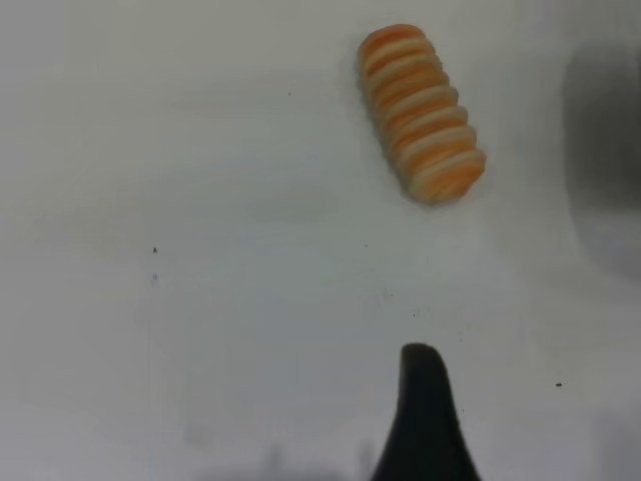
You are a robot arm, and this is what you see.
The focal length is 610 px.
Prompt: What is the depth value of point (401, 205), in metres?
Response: 0.470

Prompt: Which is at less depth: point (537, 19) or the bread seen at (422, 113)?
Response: bread seen at (422, 113)

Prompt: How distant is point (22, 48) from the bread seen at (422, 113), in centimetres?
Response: 32.6

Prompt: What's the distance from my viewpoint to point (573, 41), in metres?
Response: 0.530

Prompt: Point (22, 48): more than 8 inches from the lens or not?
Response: yes

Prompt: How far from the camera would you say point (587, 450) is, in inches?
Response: 16.3

